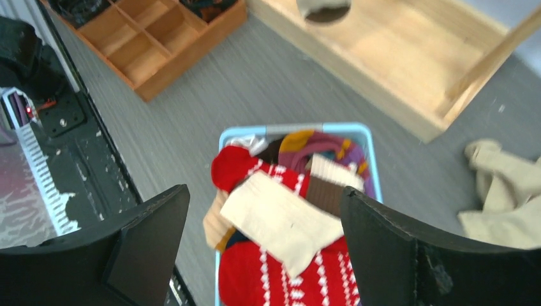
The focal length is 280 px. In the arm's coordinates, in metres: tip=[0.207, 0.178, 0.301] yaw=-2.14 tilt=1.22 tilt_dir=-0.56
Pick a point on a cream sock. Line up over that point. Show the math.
Cream sock: at (281, 220)
Going straight down, the gripper lands at: (266, 225)
Error right in the image ≈ 0.016 m
Error up in the image ≈ 0.006 m
Image right, in the arm's axes = (cos(yaw), sin(yaw)) = (cos(-2.14), sin(-2.14)) = (-0.539, -0.842)
Image up, in the arm's axes = (-sin(yaw), cos(yaw)) = (0.842, -0.539)
Move = error right · image right + error up · image up = 0.016 · (-0.539, -0.842) + 0.006 · (0.842, -0.539) = (-0.004, -0.017) m
New position = tip + move = (0.207, 0.178) + (-0.004, -0.017) = (0.203, 0.161) m
Length of the move = √((-0.004)² + (-0.017)²) = 0.017 m
Lined up to begin with (within 0.02 m)? 0.017 < 0.02, so yes
